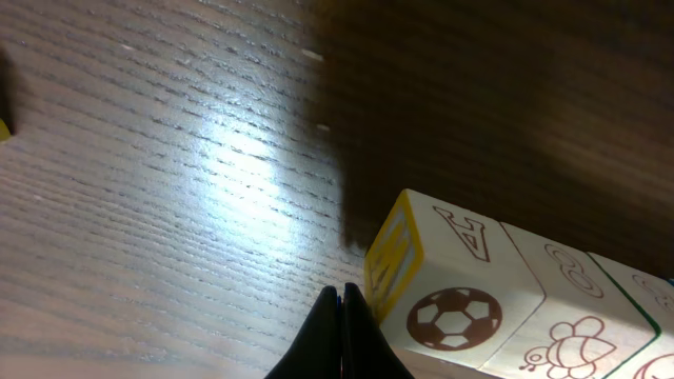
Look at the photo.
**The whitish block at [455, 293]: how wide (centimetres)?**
4.3 cm

